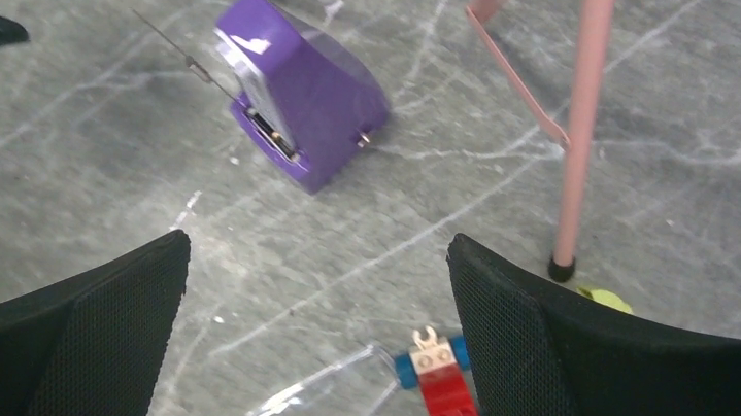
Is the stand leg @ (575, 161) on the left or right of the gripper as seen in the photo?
It's right for the stand leg @ (575, 161).

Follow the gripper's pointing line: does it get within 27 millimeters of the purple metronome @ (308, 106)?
No

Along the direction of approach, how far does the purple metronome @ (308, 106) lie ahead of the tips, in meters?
I'd say 0.116 meters.

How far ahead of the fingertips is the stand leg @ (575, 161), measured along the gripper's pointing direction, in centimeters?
9.5 centimeters.

